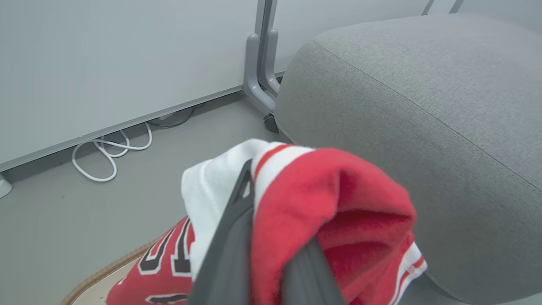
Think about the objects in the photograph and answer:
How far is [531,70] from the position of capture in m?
0.434

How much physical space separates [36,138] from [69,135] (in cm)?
5.8

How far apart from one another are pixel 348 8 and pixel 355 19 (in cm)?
9.3

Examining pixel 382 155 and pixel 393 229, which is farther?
pixel 382 155

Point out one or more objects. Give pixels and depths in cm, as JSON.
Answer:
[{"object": "clothing", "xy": [343, 210], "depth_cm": 7.9}, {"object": "grey seat", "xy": [446, 126], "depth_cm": 32.6}, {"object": "basket", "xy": [90, 288], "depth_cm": 29.5}]

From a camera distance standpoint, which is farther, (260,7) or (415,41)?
(260,7)

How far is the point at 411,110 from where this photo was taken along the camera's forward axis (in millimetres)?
350

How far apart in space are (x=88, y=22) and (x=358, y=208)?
550 mm

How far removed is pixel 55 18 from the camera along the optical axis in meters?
0.374

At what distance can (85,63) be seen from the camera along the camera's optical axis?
44.8 centimetres

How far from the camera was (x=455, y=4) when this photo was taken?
113.8cm

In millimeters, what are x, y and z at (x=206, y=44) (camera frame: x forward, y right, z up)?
(593, -163, 273)

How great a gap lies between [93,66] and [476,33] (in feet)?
2.848

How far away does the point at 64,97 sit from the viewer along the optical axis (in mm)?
463

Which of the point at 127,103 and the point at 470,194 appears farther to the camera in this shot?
the point at 127,103

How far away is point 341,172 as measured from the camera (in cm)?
7.0

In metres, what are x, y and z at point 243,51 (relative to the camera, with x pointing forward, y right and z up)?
(0.682, -0.081, 0.293)

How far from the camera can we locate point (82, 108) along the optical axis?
1.638 ft
